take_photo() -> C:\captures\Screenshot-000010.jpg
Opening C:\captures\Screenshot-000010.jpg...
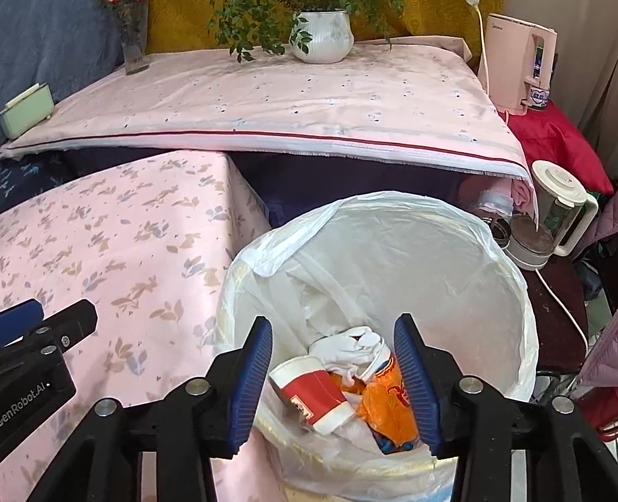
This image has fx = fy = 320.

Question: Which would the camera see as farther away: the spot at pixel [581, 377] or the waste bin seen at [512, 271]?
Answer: the spot at pixel [581, 377]

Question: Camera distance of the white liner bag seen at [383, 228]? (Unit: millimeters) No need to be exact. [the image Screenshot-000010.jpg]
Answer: approximately 330 mm

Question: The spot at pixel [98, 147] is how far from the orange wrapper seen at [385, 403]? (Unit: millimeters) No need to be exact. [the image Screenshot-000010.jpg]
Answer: approximately 676 mm

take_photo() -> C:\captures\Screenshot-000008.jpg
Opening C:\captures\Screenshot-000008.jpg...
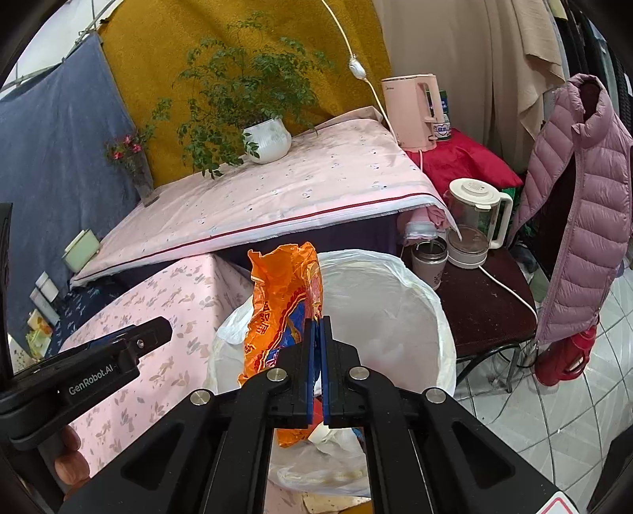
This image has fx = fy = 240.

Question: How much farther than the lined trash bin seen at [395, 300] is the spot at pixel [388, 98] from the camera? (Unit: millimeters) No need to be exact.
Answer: approximately 304 mm

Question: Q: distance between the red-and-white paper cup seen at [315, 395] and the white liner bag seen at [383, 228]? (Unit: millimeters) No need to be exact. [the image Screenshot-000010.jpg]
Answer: approximately 187 mm

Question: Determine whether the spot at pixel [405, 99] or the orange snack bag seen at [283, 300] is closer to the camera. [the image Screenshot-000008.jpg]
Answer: the orange snack bag seen at [283, 300]

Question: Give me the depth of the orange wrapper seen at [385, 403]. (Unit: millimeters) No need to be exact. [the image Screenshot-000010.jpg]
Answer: approximately 326 mm

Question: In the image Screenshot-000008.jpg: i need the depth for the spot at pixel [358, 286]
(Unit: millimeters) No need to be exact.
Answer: approximately 313 mm

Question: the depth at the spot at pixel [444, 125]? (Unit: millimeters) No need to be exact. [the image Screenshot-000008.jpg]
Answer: approximately 662 mm

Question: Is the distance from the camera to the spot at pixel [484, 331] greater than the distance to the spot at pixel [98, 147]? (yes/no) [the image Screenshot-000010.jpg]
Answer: no

